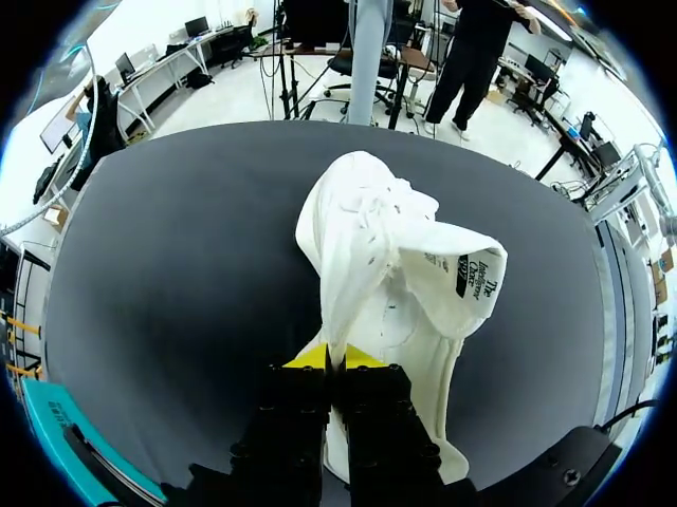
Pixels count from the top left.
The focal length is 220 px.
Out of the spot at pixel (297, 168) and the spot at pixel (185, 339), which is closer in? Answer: Looks like the spot at pixel (185, 339).
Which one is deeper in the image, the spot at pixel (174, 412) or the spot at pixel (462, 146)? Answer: The spot at pixel (462, 146), it's more distant.
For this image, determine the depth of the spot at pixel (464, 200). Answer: Roughly 0.297 metres from the viewpoint.
